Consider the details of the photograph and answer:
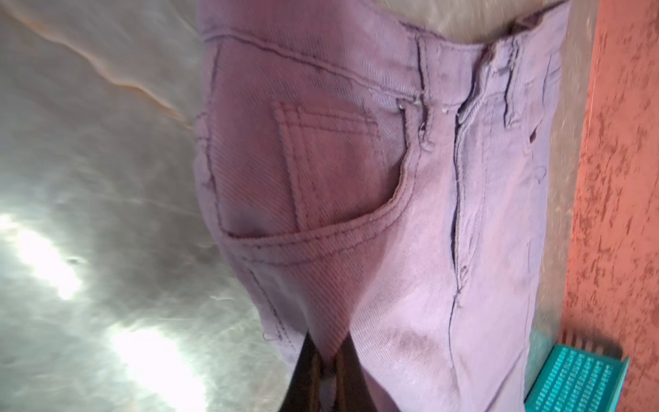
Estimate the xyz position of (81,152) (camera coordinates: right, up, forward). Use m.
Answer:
(-0.081, 0.016, 0.075)

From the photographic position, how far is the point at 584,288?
0.514m

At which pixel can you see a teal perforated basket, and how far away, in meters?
(577, 378), 0.493 meters

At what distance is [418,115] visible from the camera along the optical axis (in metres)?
0.144

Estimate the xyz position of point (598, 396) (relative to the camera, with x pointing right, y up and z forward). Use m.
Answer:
(0.536, -0.356, 0.455)

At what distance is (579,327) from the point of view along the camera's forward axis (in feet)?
1.833

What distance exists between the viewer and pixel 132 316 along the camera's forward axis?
9.1 centimetres

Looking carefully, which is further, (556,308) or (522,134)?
(556,308)

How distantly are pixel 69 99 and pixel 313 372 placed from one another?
0.109m

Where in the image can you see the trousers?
(356, 179)

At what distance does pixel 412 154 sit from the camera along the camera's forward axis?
0.465 ft

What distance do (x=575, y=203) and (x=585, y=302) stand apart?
249mm

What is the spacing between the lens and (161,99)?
8.4 centimetres

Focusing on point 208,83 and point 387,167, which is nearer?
point 208,83

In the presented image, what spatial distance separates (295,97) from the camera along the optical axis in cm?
10.3

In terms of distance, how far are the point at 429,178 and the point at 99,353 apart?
0.182 meters

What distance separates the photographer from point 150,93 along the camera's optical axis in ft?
0.268

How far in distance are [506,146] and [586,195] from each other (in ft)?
1.277
